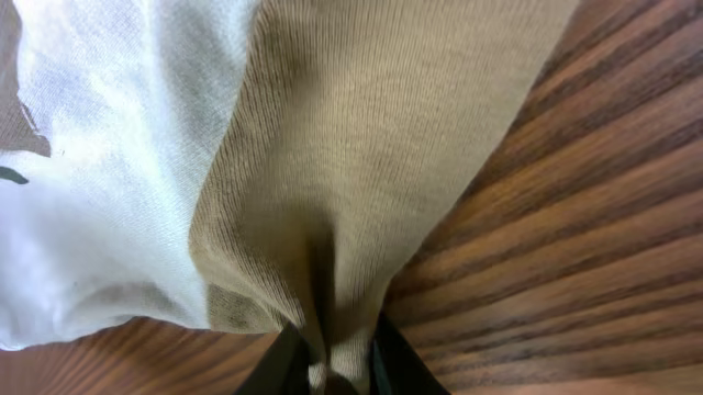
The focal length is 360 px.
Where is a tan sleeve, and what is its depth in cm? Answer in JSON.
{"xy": [389, 81], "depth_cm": 5.8}
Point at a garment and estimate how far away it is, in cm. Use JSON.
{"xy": [349, 99], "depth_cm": 6.2}
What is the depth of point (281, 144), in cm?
6.9
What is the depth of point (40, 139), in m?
0.094
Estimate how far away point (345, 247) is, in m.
0.076
